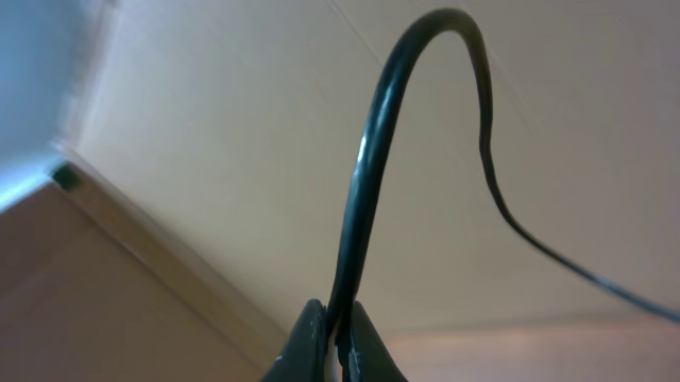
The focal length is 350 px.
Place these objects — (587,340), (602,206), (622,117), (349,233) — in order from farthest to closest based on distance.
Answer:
(587,340) > (602,206) > (622,117) > (349,233)

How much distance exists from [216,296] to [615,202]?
2.852 feet

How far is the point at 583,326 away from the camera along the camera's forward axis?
47.4 cm

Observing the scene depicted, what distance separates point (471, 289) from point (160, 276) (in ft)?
2.38

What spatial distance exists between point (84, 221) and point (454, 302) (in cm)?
83.7

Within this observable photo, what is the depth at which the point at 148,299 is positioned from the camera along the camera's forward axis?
0.83 metres

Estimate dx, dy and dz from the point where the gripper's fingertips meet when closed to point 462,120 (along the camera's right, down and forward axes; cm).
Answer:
(13.7, -11.1, 27.9)

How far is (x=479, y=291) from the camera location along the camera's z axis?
530 mm

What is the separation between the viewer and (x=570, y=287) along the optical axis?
45.1cm

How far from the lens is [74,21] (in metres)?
0.55

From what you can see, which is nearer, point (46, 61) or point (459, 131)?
point (459, 131)

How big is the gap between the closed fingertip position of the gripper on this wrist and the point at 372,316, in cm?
66.0

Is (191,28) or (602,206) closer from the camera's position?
(602,206)

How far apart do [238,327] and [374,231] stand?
571 millimetres

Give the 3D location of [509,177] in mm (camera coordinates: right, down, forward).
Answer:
(197, -14, 391)

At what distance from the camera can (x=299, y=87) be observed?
1.447ft

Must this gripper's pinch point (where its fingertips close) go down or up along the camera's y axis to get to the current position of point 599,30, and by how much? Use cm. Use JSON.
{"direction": "up", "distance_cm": 16.5}

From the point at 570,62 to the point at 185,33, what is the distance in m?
0.46

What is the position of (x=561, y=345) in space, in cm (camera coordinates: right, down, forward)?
(31.3, 21.6, 47.5)

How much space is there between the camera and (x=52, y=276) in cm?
74.6

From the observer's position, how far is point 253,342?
921mm

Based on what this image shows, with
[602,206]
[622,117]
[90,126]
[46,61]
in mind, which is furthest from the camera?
[90,126]

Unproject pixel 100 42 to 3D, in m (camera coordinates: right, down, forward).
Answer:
(-0.382, -0.239, 0.551)

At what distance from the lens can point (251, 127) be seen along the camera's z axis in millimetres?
524

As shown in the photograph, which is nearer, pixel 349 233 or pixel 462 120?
pixel 349 233

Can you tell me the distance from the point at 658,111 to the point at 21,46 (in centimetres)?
86.9

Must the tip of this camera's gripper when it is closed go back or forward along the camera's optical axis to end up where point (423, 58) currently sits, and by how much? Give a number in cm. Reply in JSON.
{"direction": "forward", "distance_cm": 25.6}
